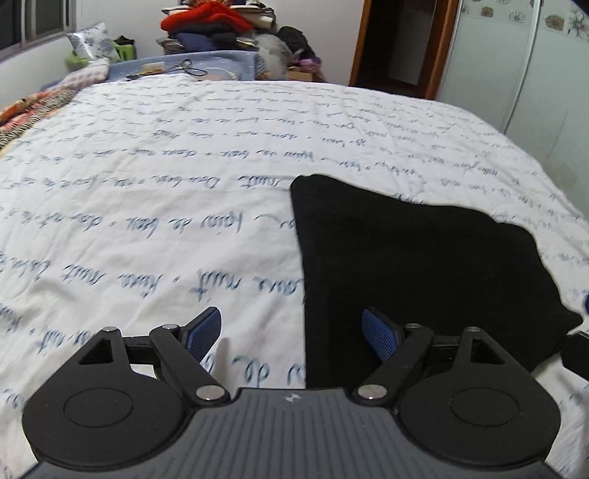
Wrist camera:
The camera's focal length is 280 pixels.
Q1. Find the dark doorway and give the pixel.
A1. (401, 40)

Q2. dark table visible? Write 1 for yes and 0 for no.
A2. 0

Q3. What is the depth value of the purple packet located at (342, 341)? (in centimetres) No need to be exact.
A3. Can't see any purple packet

